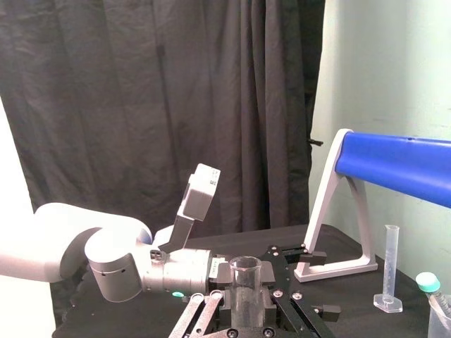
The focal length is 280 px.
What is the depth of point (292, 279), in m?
0.522
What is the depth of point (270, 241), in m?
0.665
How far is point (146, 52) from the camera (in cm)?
107.8
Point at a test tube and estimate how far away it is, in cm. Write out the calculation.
Pixel: (384, 301)
Edges: (387, 225), (387, 312)
Size in the image = 312 - 225 = 87 px
Physical size ≈ 13.7 cm
Distance from the camera = focal length * physical size / size in the image = 280 * 13.7 / 87 = 44.1 cm
